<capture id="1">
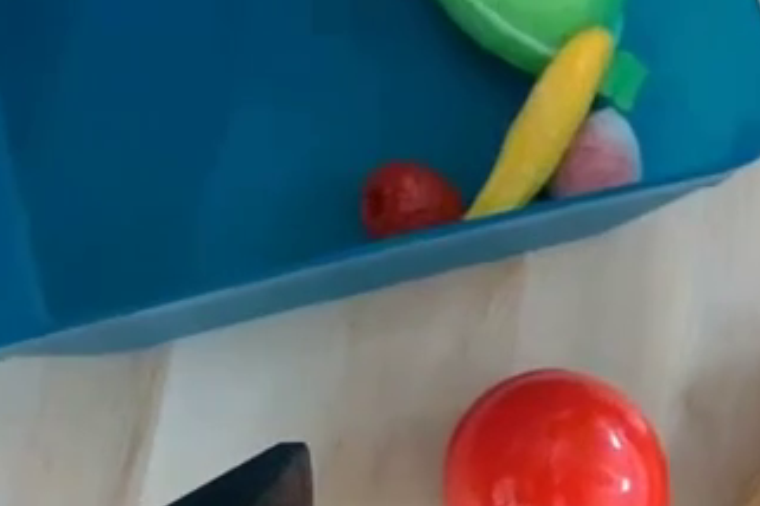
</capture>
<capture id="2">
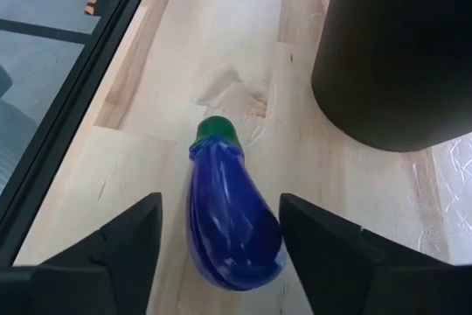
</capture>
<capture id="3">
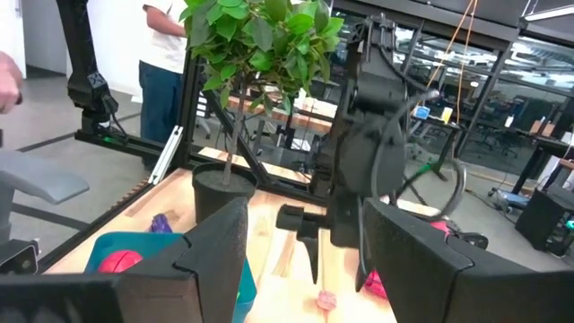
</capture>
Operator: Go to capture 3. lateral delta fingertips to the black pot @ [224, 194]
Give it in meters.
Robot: About 0.110 m left.
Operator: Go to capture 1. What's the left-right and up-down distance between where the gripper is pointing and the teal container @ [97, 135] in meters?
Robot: Translate 0.115 m left and 0.036 m up.
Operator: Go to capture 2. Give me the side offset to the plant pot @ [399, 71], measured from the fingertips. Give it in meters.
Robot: 0.062 m right, approximately.
